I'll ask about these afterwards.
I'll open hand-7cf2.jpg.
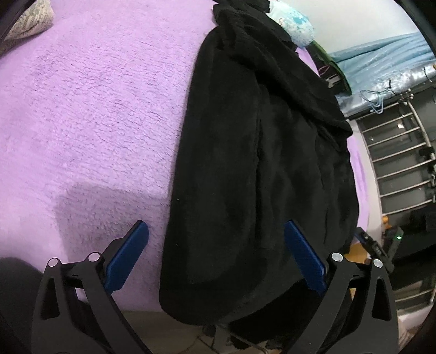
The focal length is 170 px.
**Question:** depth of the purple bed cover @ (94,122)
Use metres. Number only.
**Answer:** 0.091

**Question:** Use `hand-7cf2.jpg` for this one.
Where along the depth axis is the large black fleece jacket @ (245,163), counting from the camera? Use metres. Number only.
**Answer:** 0.149

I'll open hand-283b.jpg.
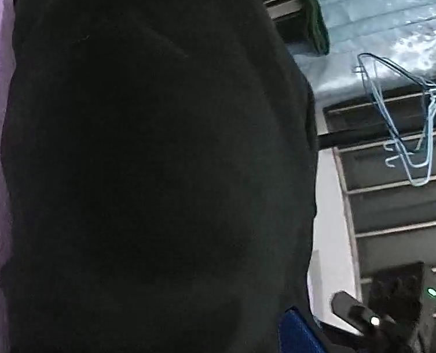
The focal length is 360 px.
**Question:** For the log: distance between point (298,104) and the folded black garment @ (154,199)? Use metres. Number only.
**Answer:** 0.140

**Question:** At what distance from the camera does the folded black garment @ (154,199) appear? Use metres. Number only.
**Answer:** 0.141

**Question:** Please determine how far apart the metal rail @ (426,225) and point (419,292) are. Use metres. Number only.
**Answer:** 0.807

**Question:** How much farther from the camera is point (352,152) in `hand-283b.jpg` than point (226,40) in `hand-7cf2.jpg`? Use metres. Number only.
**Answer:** 0.891

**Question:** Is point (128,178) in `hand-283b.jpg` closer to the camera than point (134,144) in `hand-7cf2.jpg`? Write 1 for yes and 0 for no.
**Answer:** 0

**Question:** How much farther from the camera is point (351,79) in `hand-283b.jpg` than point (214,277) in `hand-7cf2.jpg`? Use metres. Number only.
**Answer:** 0.782

